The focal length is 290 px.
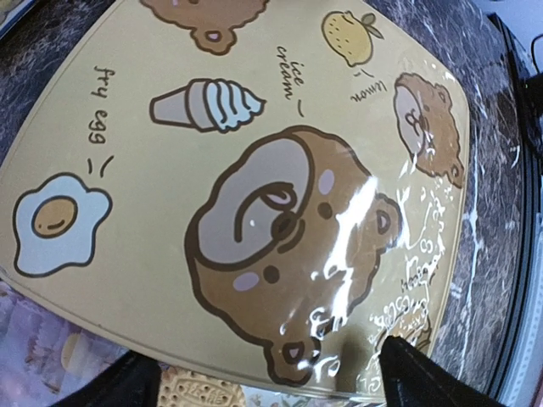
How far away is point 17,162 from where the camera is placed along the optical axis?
0.067m

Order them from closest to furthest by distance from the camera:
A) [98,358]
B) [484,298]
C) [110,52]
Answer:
[110,52], [98,358], [484,298]

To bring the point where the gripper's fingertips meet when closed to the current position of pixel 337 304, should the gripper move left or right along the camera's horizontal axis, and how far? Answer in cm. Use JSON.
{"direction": "right", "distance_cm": 2.4}

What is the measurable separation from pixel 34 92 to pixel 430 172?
0.704ft

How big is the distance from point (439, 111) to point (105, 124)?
0.514 feet

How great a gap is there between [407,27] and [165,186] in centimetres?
28.0

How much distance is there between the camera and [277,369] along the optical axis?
0.086m

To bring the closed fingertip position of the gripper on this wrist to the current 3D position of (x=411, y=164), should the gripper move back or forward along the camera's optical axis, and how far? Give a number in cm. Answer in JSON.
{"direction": "forward", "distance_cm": 2.8}

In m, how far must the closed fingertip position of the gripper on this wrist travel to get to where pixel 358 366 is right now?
0.035

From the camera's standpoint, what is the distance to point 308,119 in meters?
0.105

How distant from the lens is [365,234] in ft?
0.347

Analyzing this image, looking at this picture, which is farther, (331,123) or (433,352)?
(433,352)

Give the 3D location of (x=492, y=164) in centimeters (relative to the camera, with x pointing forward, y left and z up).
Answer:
(24.0, -24.1, 4.3)

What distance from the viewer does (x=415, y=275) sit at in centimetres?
11.2

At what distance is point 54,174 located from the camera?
72 millimetres

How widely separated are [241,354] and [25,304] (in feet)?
0.343

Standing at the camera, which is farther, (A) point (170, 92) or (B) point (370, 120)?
(B) point (370, 120)

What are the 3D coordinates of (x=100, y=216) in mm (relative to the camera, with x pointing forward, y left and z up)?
(76, 48, -4)

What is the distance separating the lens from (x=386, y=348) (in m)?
0.089

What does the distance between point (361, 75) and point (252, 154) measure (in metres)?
0.067

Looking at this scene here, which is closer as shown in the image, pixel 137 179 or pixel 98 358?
pixel 137 179

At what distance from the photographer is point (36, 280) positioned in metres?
0.066

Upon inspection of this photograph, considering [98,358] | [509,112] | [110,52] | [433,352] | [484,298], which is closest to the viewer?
[110,52]

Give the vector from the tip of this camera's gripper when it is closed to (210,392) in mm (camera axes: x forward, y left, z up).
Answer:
(25, 28, -35)

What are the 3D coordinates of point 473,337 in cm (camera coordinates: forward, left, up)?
(19.9, -19.0, -12.2)

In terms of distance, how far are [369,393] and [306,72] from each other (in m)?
0.133

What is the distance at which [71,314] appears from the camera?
6.8cm
